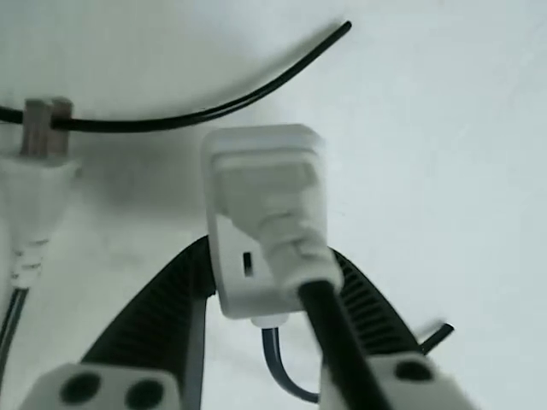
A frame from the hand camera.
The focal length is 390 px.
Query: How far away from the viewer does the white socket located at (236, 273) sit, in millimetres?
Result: Somewhere near 109 millimetres.
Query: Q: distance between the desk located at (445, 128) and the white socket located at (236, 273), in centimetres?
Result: Somewhere around 11.9 centimetres.
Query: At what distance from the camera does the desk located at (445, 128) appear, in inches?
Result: Depth: 6.7 inches.
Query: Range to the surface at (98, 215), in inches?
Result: Depth: 5.0 inches.
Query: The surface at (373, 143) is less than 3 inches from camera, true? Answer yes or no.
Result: No.
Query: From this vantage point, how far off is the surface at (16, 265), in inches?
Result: It's 4.8 inches away.
